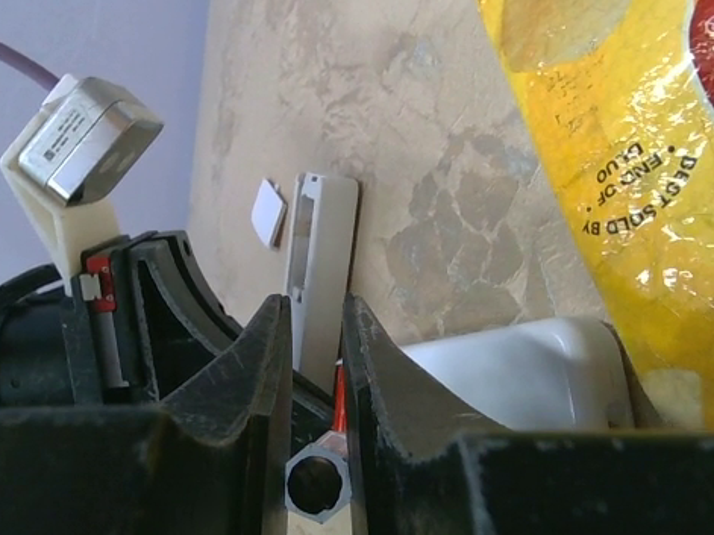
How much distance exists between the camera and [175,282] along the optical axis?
226mm

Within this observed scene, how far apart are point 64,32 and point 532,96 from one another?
623 mm

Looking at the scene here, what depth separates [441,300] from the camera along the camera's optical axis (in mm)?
213

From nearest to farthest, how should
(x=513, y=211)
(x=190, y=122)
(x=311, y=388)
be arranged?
(x=513, y=211), (x=311, y=388), (x=190, y=122)

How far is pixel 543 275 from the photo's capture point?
16.8 centimetres

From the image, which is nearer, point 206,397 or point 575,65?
point 206,397

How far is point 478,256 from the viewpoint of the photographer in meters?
0.20

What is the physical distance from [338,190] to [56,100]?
0.12m

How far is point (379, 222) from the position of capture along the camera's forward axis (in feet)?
0.84

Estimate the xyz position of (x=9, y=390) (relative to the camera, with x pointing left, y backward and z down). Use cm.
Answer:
(12.9, -21.7, 4.6)

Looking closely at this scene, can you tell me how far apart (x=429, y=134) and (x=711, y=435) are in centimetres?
19.7

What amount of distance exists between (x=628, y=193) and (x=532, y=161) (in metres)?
0.06

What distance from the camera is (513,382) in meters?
0.16

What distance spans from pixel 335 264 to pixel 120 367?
0.346 ft

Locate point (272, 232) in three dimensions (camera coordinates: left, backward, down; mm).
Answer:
(53, -373, -22)

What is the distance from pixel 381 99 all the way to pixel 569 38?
0.13m

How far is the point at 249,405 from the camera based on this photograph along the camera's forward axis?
3.21 inches

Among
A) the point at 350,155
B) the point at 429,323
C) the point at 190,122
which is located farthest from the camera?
the point at 190,122

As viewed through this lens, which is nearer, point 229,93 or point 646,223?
point 646,223

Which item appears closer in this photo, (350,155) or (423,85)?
(423,85)

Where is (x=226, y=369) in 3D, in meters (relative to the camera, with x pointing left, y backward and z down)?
(0.021, -0.096, 0.016)

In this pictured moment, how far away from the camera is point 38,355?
0.715 feet

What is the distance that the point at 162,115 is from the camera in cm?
67.0
